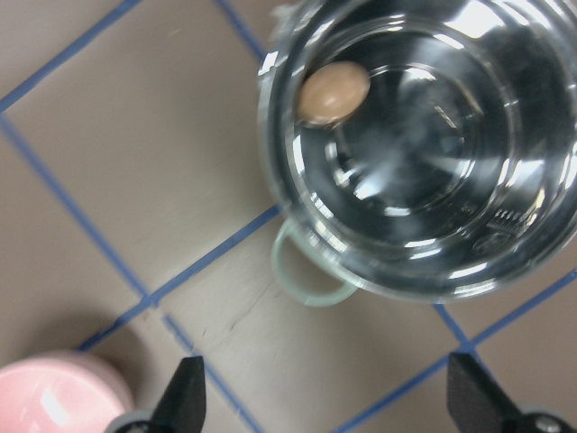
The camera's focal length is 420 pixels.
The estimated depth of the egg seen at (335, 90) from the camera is 33.9 centimetres.
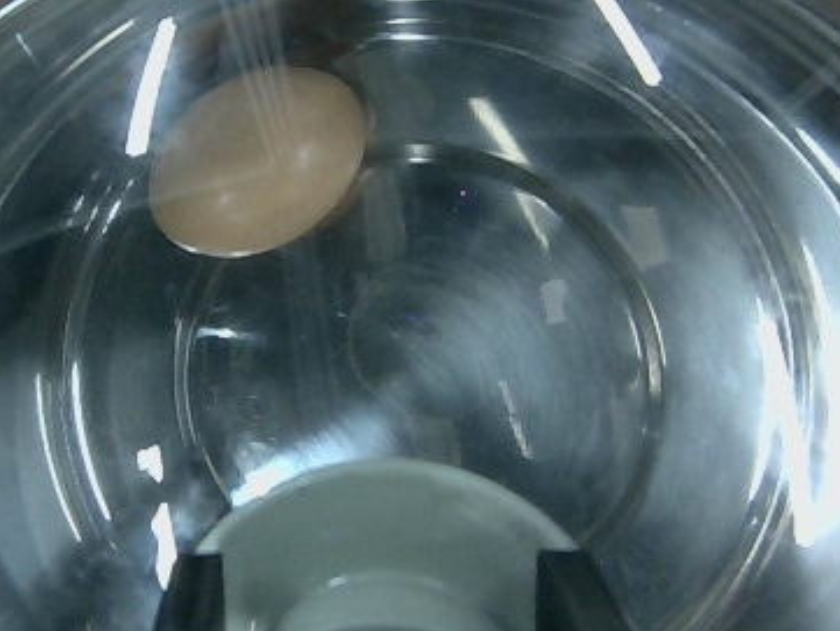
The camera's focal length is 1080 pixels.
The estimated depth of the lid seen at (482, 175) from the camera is 28.0 centimetres.
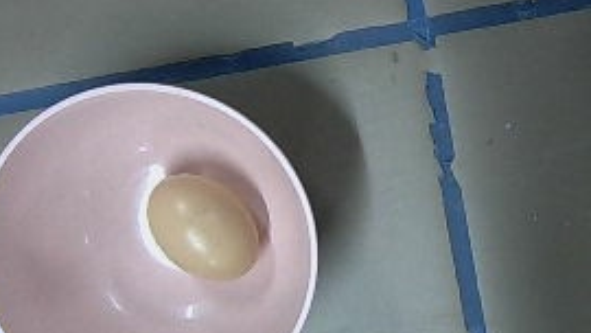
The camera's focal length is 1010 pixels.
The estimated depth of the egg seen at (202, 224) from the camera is 46.6 centimetres.
